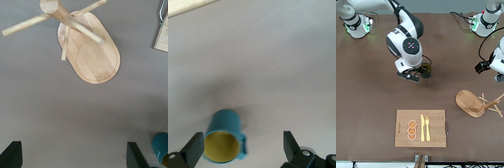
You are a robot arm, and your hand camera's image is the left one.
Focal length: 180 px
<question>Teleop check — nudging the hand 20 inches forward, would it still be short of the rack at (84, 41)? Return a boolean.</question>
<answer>false</answer>
